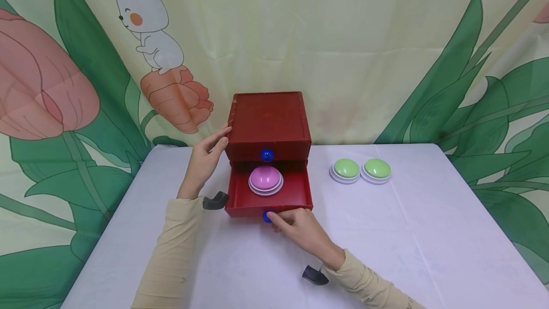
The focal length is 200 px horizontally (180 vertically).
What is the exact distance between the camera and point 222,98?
0.586 metres

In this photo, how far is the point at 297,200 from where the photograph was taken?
19.65 inches

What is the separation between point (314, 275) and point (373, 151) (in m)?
0.477

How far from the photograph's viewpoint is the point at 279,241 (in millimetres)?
494

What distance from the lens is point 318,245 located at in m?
0.353

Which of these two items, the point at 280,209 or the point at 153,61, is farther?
the point at 153,61

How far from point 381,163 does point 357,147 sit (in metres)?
0.111

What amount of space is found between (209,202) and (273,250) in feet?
0.697

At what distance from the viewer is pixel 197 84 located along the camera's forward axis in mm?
581

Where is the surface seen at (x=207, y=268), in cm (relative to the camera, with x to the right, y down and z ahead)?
(-14.7, 28.7, 45.6)

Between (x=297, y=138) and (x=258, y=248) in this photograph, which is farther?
(x=258, y=248)

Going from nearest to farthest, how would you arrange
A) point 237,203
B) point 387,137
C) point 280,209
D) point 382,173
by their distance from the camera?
point 280,209 < point 237,203 < point 382,173 < point 387,137

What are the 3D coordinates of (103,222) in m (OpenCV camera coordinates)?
(-0.463, 0.205, 0.550)

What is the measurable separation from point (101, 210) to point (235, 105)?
0.495 metres

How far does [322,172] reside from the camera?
615 mm

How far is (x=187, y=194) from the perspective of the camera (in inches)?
14.56

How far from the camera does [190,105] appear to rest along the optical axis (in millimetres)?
637

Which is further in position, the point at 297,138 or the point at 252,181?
the point at 252,181

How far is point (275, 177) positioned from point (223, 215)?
0.624ft

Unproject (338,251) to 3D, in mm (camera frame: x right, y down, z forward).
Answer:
(118, 189, 352)

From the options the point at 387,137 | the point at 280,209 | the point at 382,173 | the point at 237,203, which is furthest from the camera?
the point at 387,137

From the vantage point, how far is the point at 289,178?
1.707 feet

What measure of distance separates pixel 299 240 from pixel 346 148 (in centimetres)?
43.0
